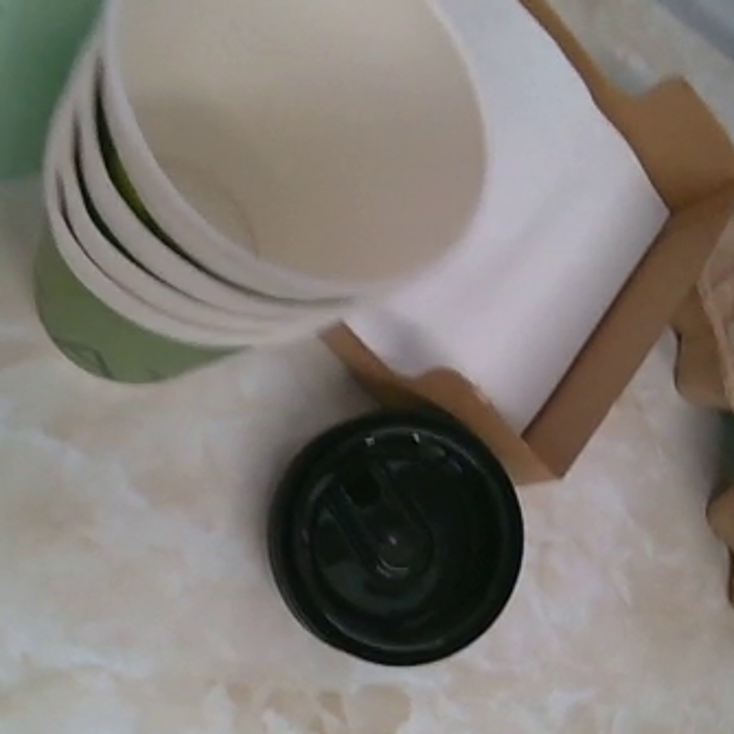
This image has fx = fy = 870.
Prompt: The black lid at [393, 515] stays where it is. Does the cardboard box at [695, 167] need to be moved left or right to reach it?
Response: left

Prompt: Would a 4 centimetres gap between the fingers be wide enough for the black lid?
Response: No.

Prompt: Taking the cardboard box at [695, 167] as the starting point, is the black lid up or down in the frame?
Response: down

